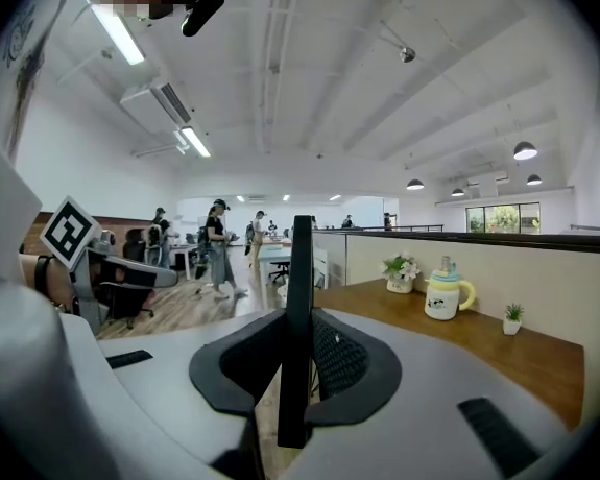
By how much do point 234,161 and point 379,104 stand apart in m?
3.977

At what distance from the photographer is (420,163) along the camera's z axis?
429.9cm

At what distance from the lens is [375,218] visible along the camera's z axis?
5.286 m

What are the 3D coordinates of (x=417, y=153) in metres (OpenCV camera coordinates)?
(3.514, -2.505, 3.628)

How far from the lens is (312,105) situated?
8.360 ft

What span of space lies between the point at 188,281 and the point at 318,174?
4.488m

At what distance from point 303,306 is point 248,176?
15.468 feet

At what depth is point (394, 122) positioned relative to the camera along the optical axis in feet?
9.094

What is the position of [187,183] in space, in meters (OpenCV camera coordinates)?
(-3.382, -1.665, 3.933)

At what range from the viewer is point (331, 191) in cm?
452.2

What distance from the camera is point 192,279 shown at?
3331mm

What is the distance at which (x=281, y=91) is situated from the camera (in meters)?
2.123

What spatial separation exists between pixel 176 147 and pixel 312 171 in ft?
11.800

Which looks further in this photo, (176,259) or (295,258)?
(176,259)

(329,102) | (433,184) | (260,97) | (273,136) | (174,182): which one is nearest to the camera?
(260,97)

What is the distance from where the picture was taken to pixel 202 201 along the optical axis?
14.404 ft

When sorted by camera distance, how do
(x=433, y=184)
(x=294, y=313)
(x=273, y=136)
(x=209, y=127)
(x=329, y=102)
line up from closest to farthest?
(x=294, y=313) → (x=329, y=102) → (x=209, y=127) → (x=273, y=136) → (x=433, y=184)

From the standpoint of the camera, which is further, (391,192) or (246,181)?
(391,192)

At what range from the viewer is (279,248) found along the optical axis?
2456mm

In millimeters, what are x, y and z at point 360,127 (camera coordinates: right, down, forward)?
(1509, -2759, 3215)

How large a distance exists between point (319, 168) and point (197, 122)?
341.8 centimetres

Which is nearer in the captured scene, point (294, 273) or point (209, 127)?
point (294, 273)

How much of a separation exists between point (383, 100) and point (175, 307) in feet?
17.241
